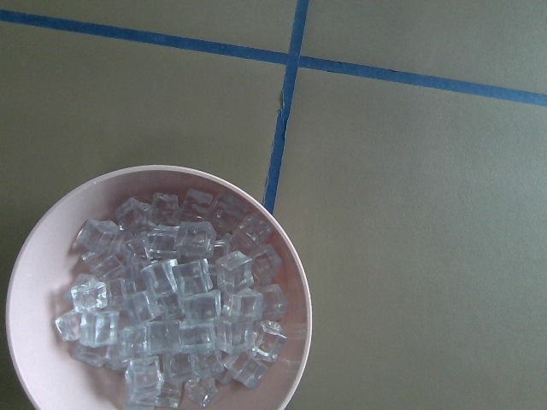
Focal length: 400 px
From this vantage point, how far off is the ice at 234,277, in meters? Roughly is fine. about 0.29 m
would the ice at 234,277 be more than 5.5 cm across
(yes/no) no
